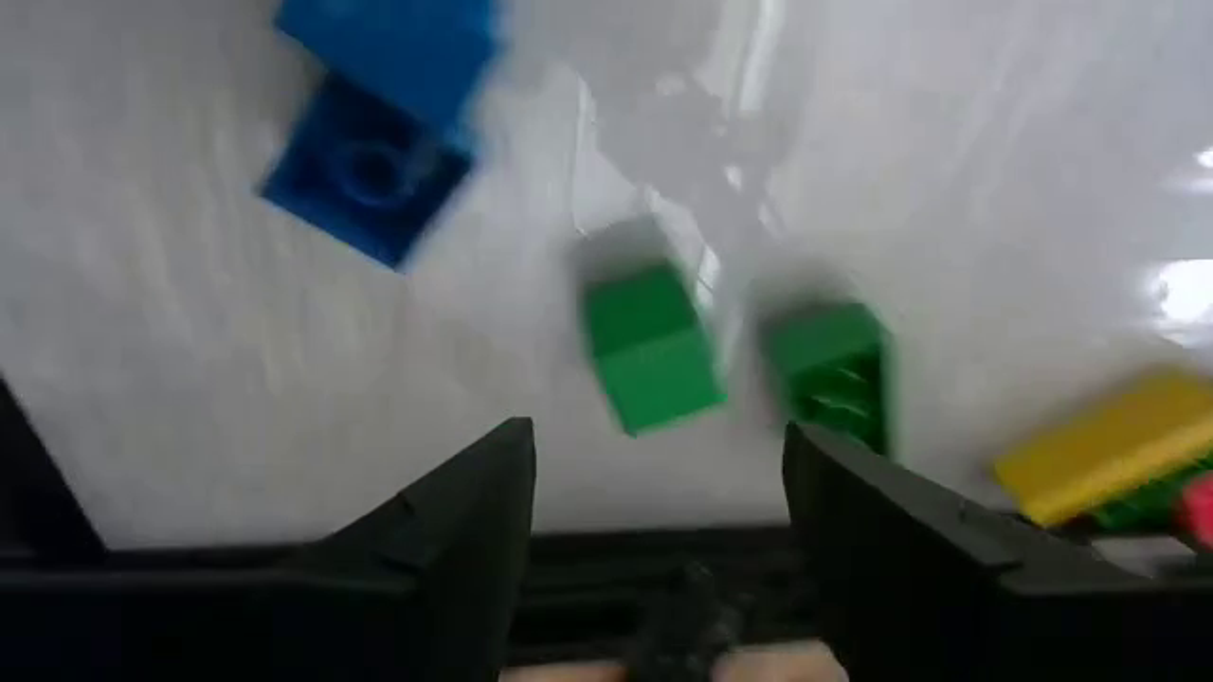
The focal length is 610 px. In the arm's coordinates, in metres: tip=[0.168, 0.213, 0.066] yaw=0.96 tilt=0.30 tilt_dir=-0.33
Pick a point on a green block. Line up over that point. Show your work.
Green block: pixel (651, 370)
Spot straight below the gripper: (623, 255)
Offset right in the picture ≈ 0.004 m
Offset up in the picture ≈ -0.017 m
Picture right, in the arm's axes = (cos(yaw), sin(yaw)) = (cos(0.96), sin(0.96)) = (0.574, 0.819)
Picture up, in the arm's axes = (-sin(yaw), cos(yaw)) = (-0.819, 0.574)
Move = offset right × picture right + offset up × picture up = 0.004 × (0.574, 0.819) + (-0.017) × (-0.819, 0.574) = (0.016, -0.006) m
Goal = tip + move = (0.168, 0.213) + (0.016, -0.006) = (0.184, 0.207) m
Length of the move = √(0.016² + (-0.006)²) = 0.017 m
Lined up before the move (within 0.02 m)? 0.017 < 0.02, so yes
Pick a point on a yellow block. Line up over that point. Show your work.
Yellow block: pixel (1111, 446)
Spot straight below the gripper: (623, 255)
Offset right in the picture ≈ 0.185 m
Offset up in the picture ≈ -0.086 m
Picture right, in the arm's axes = (cos(yaw), sin(yaw)) = (cos(0.96), sin(0.96)) = (0.574, 0.819)
Picture up, in the arm's axes = (-sin(yaw), cos(yaw)) = (-0.819, 0.574)
Move = offset right × picture right + offset up × picture up = 0.185 × (0.574, 0.819) + (-0.086) × (-0.819, 0.574) = (0.177, 0.102) m
Goal = tip + move = (0.168, 0.213) + (0.177, 0.102) = (0.345, 0.315) m
Length of the move = √(0.177² + 0.102²) = 0.204 m
Lined up before the move (within 0.02 m)? 0.204 ≥ 0.02, so no
